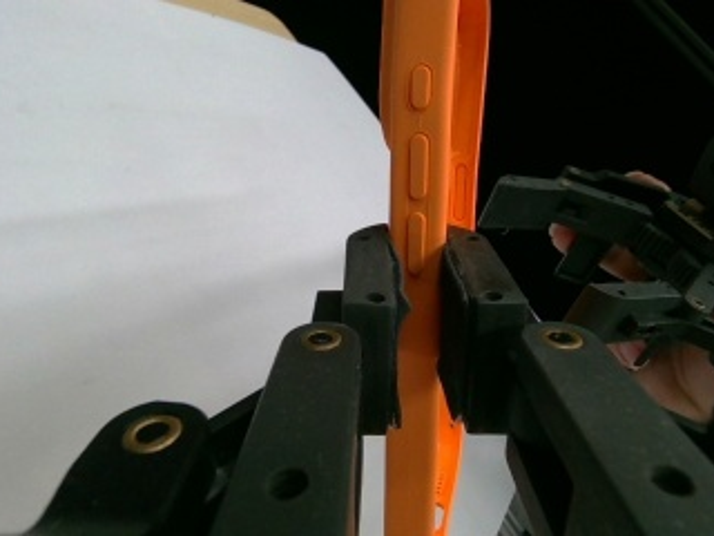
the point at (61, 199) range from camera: 25.0 cm
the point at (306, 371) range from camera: 6.9 cm
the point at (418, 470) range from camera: 11.3 cm
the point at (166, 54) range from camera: 39.0 cm
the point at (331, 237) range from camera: 38.9 cm
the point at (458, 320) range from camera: 8.7 cm
